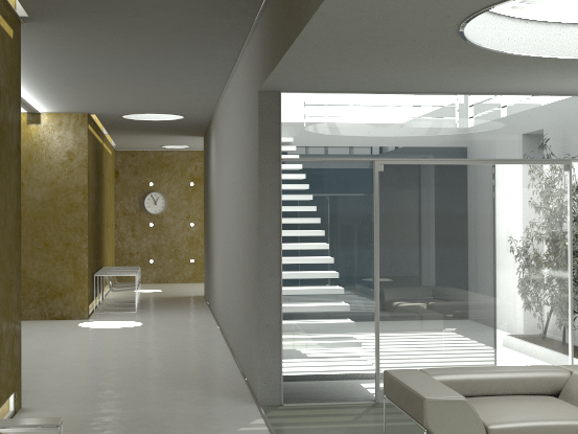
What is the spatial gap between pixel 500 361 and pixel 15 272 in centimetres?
424

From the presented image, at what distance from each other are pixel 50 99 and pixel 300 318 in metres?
6.70

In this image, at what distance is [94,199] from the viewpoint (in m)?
16.2

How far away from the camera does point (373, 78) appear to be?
7.32 m

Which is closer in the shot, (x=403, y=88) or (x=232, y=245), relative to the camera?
(x=403, y=88)

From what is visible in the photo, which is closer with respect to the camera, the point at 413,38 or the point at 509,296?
the point at 413,38

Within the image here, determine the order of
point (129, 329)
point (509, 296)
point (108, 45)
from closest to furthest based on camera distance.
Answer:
point (509, 296)
point (108, 45)
point (129, 329)

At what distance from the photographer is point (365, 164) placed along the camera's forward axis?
808 cm

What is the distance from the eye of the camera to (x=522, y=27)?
622 cm

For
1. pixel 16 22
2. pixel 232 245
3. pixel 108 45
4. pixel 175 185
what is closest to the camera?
pixel 16 22

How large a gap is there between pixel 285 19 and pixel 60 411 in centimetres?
385

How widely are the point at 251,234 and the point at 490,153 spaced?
2.30m

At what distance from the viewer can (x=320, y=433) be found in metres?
6.93

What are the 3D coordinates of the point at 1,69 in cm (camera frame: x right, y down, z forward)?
(-218, -112, 699)

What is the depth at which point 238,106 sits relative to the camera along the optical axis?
33.0 feet

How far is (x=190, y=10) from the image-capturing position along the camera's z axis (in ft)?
24.8

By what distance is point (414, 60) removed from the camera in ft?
21.2

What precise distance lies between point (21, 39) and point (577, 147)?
5228 millimetres

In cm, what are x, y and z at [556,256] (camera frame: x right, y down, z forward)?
(238, 35, 827)

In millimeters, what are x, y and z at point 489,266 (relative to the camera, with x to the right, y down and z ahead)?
(1768, 432, 8191)

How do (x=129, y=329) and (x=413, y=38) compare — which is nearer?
(x=413, y=38)

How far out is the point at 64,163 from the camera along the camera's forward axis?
14727 mm

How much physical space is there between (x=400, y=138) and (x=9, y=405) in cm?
398
